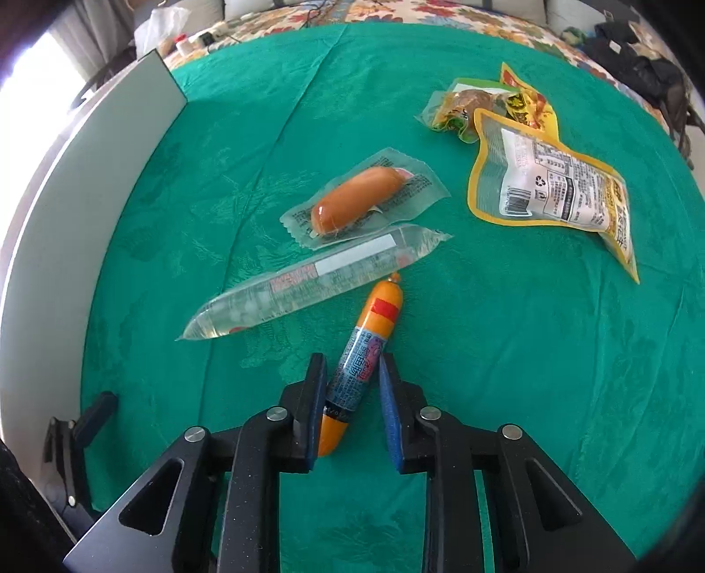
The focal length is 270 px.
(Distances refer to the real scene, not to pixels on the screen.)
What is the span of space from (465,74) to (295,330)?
291 mm

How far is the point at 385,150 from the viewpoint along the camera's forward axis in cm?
16.9

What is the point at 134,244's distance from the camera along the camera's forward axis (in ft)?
0.590

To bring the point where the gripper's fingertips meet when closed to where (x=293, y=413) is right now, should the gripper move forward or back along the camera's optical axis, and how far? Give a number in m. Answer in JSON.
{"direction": "back", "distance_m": 0.047}

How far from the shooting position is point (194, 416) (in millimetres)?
132

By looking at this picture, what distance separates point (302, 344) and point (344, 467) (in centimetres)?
6.8

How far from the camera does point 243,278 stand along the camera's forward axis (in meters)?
0.153

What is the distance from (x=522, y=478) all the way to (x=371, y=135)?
209 mm

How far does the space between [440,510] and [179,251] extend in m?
0.204

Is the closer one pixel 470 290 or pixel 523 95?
pixel 470 290

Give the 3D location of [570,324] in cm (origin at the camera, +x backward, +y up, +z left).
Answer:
(-12.0, -1.9, -13.1)

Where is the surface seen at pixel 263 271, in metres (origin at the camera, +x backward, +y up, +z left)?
(-0.153, 0.012, 0.049)

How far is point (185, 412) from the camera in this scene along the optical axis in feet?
0.437

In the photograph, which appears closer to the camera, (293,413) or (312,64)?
(293,413)

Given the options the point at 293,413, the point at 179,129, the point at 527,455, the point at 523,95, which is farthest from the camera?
the point at 179,129

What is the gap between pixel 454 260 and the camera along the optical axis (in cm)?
14.0

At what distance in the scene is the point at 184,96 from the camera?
0.774 ft

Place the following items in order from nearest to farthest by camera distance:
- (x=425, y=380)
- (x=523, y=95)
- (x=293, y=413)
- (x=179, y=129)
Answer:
1. (x=293, y=413)
2. (x=425, y=380)
3. (x=523, y=95)
4. (x=179, y=129)

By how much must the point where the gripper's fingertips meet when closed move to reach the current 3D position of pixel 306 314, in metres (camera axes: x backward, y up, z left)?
(-0.013, 0.024, 0.023)

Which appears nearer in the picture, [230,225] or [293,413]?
[293,413]

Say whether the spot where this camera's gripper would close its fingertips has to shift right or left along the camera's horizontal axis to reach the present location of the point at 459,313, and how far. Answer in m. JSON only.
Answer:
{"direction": "right", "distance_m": 0.056}

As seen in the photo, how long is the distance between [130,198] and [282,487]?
29.1 centimetres

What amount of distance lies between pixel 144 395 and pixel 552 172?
30.9 centimetres

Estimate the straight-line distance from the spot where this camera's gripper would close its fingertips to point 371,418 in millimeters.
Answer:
28

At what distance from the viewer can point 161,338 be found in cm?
15.0

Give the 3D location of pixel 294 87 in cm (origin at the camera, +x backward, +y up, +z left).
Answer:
(-21.2, 20.5, 5.5)

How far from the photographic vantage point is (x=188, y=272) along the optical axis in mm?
161
